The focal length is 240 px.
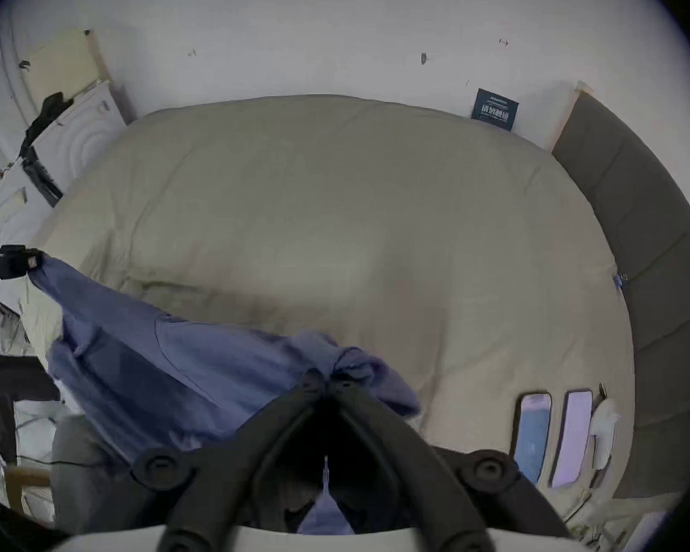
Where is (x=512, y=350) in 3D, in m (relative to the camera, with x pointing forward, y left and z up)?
(0.286, -0.248, -0.111)

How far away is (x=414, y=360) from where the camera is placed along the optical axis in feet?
0.945

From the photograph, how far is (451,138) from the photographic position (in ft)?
1.853

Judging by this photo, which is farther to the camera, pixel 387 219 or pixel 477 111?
pixel 477 111

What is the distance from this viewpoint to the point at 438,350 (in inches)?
11.54

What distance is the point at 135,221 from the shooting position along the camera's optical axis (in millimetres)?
393

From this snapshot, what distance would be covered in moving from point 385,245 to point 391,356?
171mm

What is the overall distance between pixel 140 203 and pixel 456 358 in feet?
2.362

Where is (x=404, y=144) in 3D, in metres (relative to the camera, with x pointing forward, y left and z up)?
(0.527, -0.154, 0.327)

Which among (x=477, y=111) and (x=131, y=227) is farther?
(x=477, y=111)

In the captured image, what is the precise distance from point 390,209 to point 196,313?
14.39 inches

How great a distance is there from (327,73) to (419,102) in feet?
1.209

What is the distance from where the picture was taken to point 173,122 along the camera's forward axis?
0.675m

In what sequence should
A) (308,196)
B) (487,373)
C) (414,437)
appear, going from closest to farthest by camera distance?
(414,437)
(487,373)
(308,196)

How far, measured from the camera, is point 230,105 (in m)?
0.715

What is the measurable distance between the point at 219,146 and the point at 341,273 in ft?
1.703

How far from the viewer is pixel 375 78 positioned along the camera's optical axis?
67.6cm

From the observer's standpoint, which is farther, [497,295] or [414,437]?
[497,295]

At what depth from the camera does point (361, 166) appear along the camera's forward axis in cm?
47.1

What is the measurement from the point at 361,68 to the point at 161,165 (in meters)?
0.756

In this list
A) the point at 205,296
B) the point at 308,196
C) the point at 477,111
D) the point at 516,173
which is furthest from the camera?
the point at 477,111

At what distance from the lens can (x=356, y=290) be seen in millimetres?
333

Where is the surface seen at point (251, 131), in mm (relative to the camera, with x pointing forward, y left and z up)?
(568, 267, 419)
